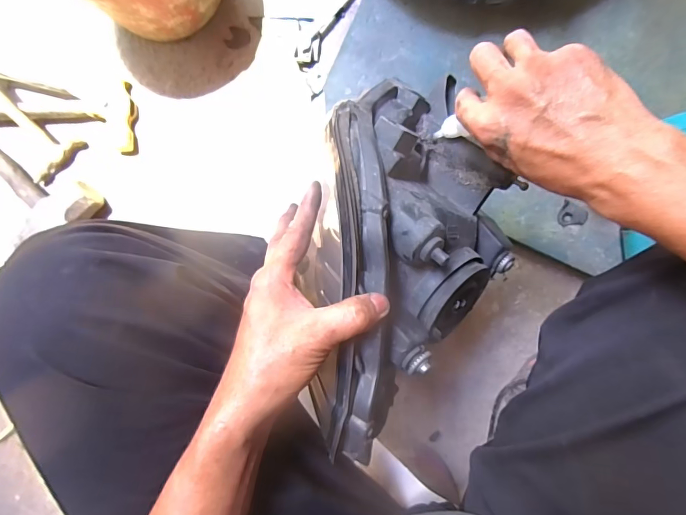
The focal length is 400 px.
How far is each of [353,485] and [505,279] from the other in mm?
403

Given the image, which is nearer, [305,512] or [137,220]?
[305,512]

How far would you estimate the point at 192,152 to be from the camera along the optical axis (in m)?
0.691

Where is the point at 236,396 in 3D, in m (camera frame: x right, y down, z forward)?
(-0.066, 0.086, 0.250)

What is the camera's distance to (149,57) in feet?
2.227

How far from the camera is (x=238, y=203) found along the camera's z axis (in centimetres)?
71.2

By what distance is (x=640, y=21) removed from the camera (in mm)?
556

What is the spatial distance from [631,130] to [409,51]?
42.7 cm

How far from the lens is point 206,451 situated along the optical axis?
245 mm

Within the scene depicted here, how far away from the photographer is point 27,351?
23.3 cm

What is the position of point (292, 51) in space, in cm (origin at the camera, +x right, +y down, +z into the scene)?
(-8.1, -33.3, 65.2)

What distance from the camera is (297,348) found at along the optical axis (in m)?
0.255

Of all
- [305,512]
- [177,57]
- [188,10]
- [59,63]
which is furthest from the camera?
[59,63]

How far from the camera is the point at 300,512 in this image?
12.65 inches

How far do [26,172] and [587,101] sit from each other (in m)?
0.837

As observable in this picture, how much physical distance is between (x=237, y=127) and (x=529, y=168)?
0.536m

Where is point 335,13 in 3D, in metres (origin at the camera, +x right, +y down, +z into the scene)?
(-0.012, -0.389, 0.643)

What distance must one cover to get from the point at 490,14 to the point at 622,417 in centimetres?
55.1

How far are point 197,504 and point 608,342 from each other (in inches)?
11.74

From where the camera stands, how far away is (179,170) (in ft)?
2.293

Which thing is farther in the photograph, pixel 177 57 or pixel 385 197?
pixel 177 57

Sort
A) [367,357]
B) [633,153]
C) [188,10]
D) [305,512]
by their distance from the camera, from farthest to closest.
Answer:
1. [188,10]
2. [305,512]
3. [367,357]
4. [633,153]
